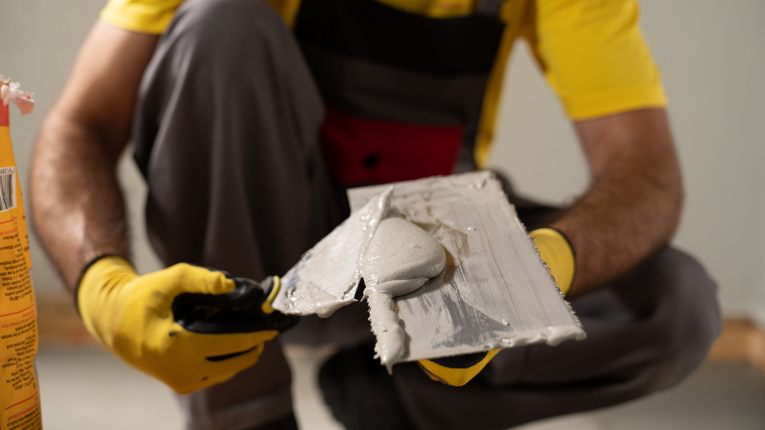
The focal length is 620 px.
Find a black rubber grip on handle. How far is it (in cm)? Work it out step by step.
Position in the image: (230, 311)
Endpoints: (173, 311), (297, 317)
Size in pixels = √((297 − 173)² + (317 − 311)²) = 124 px
Real size ≈ 8.5 cm
Distance from the camera = focal length × real size / size in pixels = 620 × 8.5 / 124 = 42.5 cm
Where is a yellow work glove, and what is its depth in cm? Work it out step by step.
Position in the image: (179, 320)
Endpoints: (78, 301), (291, 326)
Size in pixels = √((291 − 78)² + (326 − 301)²) = 214 px
Real size ≈ 14.9 cm
Distance from the camera = focal length × real size / size in pixels = 620 × 14.9 / 214 = 43.2 cm
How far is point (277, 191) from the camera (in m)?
0.52
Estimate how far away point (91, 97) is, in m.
0.59
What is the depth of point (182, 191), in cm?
49.8
